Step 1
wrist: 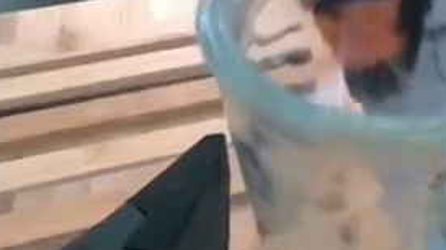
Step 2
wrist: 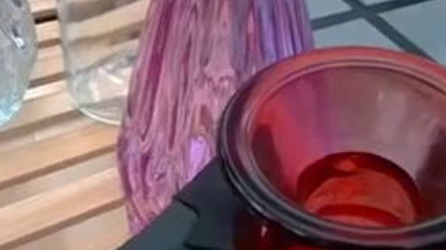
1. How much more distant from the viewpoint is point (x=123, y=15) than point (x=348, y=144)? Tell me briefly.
Looks like 0.113 m.
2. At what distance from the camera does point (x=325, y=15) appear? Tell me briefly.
Close to 2.125 m.
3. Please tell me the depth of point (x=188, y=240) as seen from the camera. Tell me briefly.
Close to 0.065 m.
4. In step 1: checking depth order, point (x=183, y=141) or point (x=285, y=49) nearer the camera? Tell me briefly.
The closer one is point (x=285, y=49).
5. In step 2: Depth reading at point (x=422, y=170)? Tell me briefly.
It's about 0.097 m away.
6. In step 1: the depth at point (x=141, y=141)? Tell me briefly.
I'd say 0.248 m.
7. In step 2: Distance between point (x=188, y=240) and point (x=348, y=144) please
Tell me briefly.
roughly 0.049 m
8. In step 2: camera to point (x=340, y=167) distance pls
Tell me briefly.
Point (x=340, y=167) sits about 0.104 m away.
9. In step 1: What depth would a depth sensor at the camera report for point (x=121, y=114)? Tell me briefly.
It's roughly 0.259 m from the lens.
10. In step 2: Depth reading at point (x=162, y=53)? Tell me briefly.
Close to 0.160 m.
